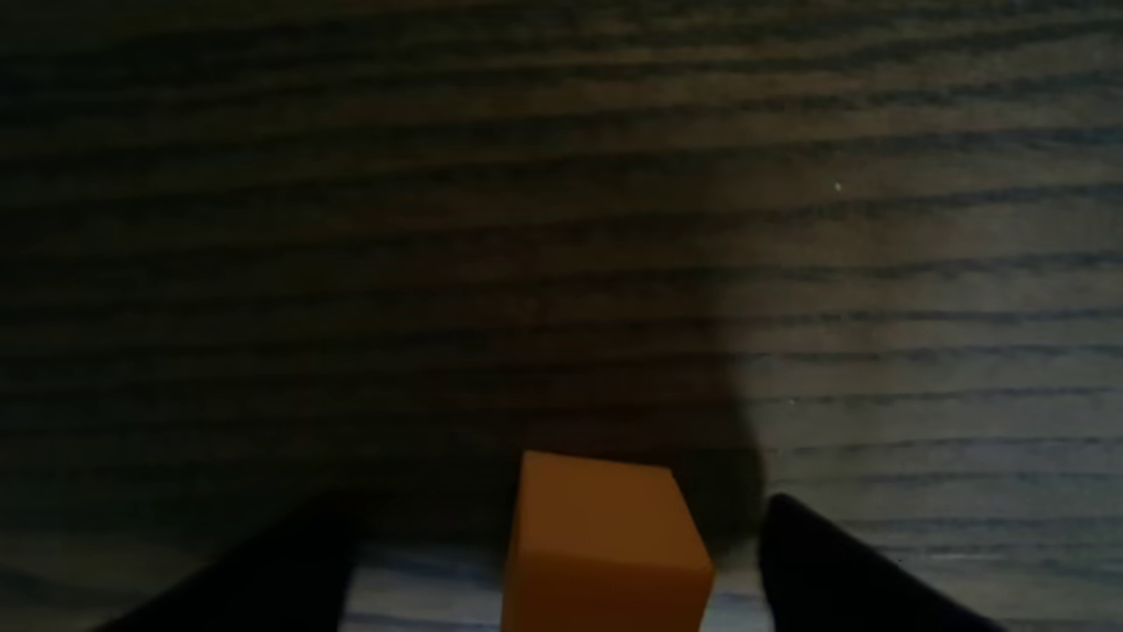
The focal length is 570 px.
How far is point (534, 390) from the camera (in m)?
0.094
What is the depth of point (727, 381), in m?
0.095
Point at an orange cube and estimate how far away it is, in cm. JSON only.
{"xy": [609, 567], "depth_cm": 7.0}
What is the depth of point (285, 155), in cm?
8.4
